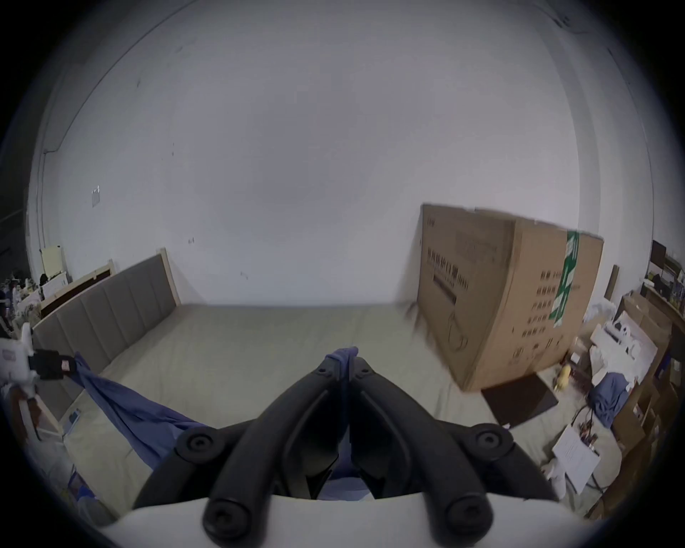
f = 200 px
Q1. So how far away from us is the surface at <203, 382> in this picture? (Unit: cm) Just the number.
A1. 52.0

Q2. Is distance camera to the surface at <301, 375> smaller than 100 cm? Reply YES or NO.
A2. YES

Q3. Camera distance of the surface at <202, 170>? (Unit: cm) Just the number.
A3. 82.0

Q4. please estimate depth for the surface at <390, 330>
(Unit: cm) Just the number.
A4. 81.3

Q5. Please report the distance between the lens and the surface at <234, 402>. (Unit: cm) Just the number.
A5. 47.1

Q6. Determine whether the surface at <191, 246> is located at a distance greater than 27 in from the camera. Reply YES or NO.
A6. YES

